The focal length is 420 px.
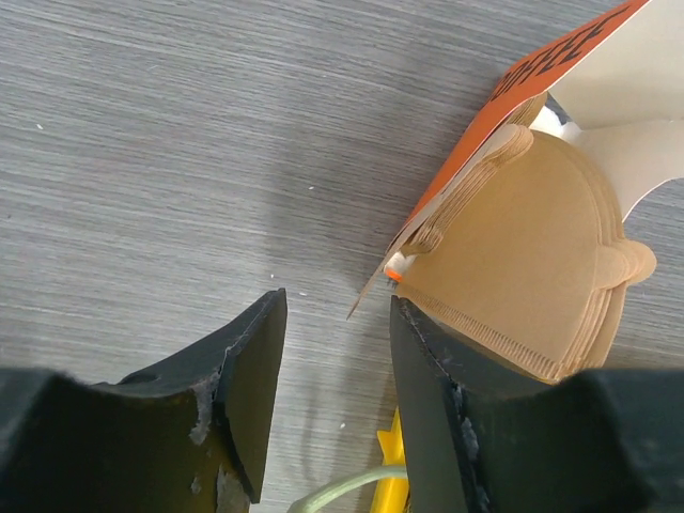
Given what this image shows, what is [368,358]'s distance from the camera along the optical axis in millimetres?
264

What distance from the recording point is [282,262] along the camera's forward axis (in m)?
0.252

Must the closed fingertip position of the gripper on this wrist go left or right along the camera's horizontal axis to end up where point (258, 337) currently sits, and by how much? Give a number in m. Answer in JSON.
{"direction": "left", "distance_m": 0.019}

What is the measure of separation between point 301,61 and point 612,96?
161 millimetres

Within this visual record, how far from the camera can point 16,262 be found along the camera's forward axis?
238mm

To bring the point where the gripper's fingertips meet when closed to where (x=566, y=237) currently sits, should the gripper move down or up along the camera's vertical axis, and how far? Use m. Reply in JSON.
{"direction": "up", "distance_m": 0.026}

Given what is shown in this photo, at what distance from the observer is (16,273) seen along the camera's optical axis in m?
0.239

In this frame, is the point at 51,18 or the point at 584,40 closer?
the point at 584,40

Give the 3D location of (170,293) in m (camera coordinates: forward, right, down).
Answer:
(0.248, -0.103, 0.022)

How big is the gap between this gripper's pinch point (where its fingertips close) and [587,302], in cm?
9.3

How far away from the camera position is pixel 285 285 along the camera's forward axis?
254mm

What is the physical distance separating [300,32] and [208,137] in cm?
7.9

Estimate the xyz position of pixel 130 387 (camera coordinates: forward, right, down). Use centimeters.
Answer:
(6.8, -3.5, 2.2)

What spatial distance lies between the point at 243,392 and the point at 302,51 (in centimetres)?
20.8

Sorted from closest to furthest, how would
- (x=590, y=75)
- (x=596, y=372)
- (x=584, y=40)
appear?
(x=596, y=372) < (x=584, y=40) < (x=590, y=75)

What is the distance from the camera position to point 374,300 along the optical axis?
260 mm

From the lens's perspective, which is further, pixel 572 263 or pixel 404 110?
pixel 404 110

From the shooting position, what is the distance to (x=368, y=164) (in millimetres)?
249

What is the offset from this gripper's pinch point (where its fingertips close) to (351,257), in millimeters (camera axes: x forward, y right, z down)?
(106, 7, -17)

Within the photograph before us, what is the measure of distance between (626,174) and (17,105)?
0.308 m

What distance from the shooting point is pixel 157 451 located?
5.6 cm

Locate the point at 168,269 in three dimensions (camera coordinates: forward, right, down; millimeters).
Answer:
(246, -103, 8)

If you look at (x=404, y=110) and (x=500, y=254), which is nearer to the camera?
(x=500, y=254)

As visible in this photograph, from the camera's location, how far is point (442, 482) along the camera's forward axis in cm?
7.5

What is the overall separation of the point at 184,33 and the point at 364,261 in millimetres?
165

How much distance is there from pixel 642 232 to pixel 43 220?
369 millimetres

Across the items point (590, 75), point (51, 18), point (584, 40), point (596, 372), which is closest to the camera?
point (596, 372)
